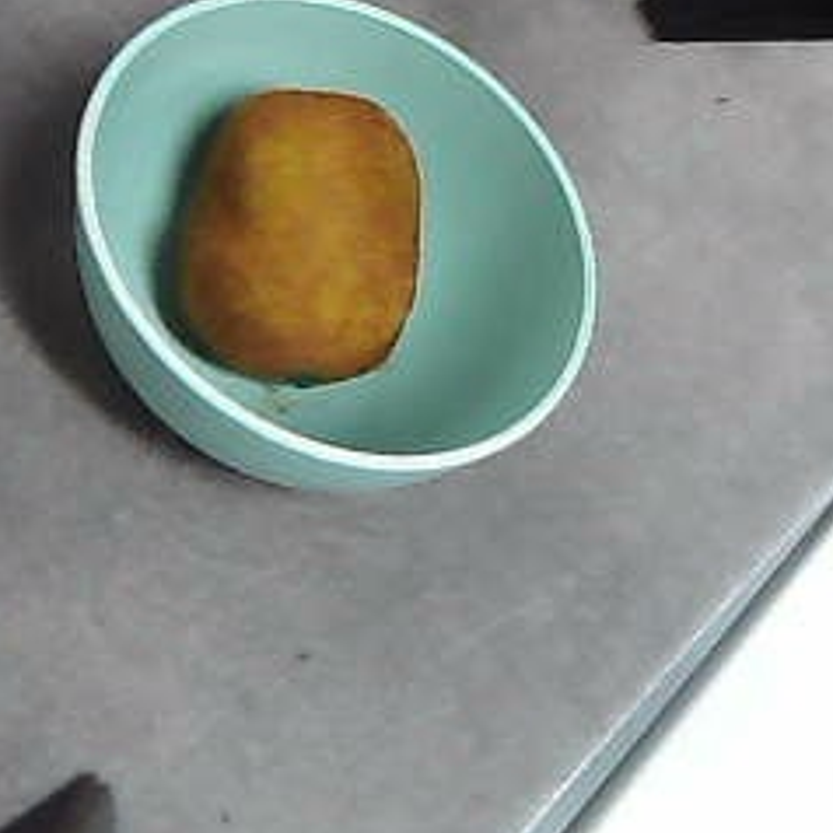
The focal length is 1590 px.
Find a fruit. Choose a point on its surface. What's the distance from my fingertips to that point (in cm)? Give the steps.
Where the fingertips would meet: pixel (508, 814), depth ≈ 12.3 cm
Fruit: pixel (299, 229), depth ≈ 35.2 cm
Forward = object depth - fingertip depth = 35.2 - 12.3 = 22.9 cm
Right of the fingertips ≈ -4.5 cm
Down from the fingertips ≈ -7.5 cm
Straight-line distance = sqrt(forward^2 + right^2 + down^2) = sqrt(22.9^2 + (-4.5)^2 + (-7.5)^2) = 24.5 cm
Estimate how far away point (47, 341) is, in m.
0.365
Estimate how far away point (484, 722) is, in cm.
37.1
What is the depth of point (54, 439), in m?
0.355
